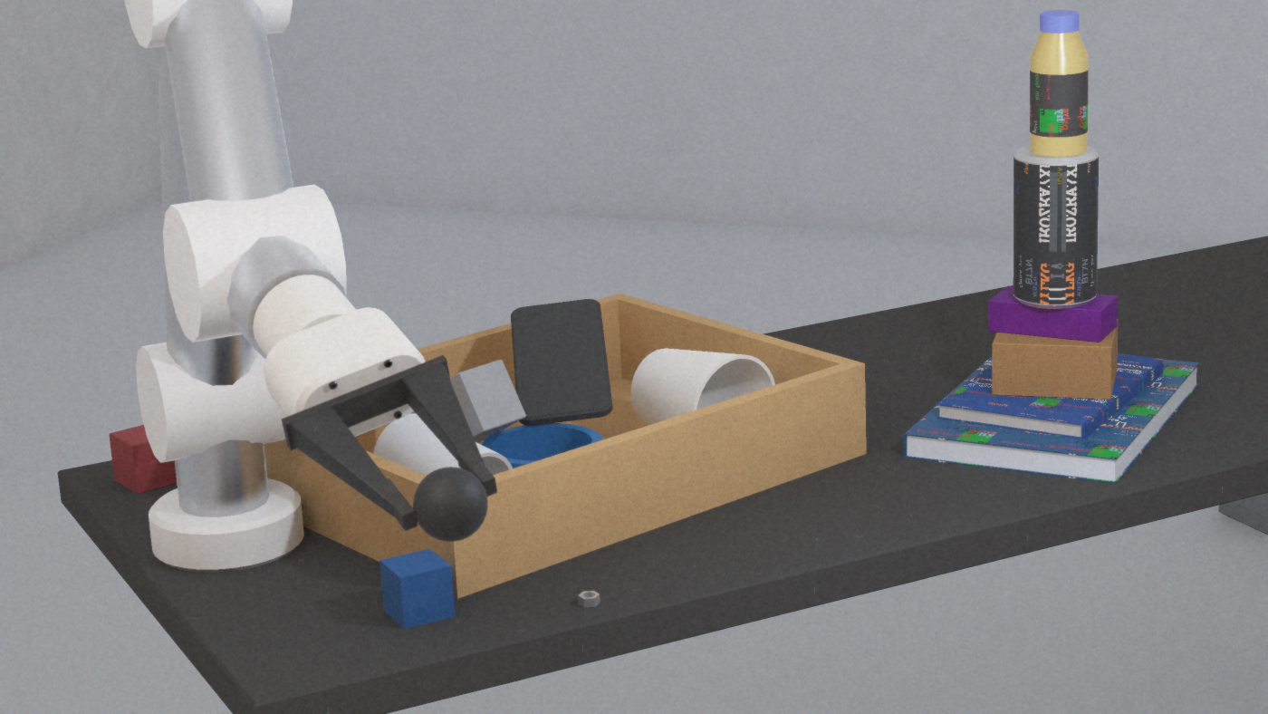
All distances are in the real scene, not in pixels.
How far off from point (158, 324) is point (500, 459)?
329.5 cm

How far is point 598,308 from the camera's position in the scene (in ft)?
6.425

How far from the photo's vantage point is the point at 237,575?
5.664ft

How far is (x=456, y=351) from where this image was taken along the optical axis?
198.8 cm

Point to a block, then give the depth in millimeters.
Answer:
(417, 588), 1620 millimeters

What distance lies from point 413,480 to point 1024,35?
3.657 m

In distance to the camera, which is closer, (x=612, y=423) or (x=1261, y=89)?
(x=612, y=423)

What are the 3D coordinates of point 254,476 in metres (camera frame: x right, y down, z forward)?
(-0.275, 0.086, 1.748)

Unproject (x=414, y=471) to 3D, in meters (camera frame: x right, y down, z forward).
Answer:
(-0.155, 0.081, 1.698)

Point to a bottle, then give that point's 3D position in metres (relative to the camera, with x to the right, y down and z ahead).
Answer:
[1059,87], at (0.328, -0.208, 1.862)

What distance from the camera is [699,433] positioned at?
178.7 cm

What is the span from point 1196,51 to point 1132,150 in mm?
251

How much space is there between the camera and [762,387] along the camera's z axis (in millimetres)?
1908

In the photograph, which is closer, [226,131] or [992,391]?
[226,131]

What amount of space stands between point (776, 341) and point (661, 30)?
139.22 inches

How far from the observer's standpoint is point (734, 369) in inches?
75.46

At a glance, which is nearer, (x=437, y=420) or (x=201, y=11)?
(x=437, y=420)

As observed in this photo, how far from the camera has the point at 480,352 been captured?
200.5cm

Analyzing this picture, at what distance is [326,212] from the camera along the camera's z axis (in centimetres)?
147.5
